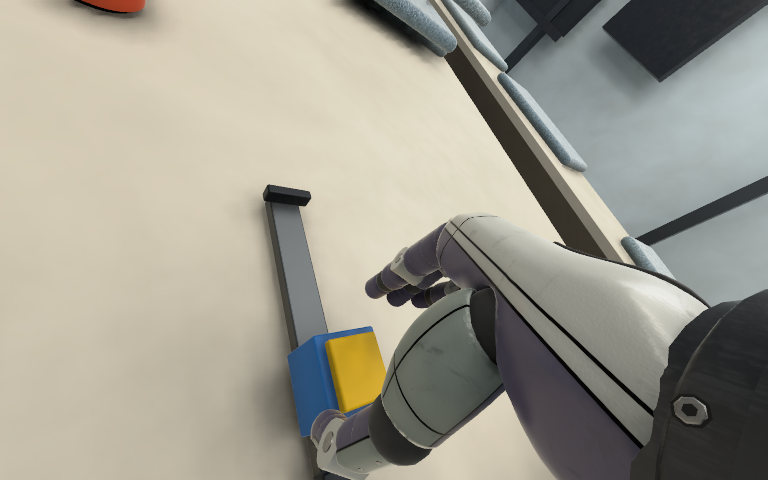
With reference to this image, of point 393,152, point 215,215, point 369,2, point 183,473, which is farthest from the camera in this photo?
point 369,2

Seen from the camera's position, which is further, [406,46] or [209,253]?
[406,46]

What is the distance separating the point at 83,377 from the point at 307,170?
0.880 ft

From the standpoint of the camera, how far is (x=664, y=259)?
2686 mm

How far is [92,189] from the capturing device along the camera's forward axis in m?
0.22

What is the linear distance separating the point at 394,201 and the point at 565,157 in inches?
53.95

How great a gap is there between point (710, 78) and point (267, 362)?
3.91 metres

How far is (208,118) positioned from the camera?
12.60 inches

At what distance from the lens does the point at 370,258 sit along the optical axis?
354 millimetres

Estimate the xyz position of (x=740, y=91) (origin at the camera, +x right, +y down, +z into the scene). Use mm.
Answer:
(2825, -1177, 2403)

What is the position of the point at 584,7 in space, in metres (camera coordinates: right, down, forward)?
(2.023, -2.346, 3.060)

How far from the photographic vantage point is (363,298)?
0.32 m

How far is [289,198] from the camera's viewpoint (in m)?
0.29

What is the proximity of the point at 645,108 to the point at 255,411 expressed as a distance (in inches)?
153.32

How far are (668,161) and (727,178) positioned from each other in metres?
0.40

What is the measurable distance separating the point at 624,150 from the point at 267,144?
11.995 feet

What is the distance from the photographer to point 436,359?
79mm

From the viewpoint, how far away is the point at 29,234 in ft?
0.61

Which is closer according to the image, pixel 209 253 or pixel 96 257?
pixel 96 257

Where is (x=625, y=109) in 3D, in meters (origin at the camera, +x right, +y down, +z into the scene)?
(2.351, -1.270, 2.952)

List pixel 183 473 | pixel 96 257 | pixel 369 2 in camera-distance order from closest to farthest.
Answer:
pixel 183 473, pixel 96 257, pixel 369 2

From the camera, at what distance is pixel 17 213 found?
188 millimetres
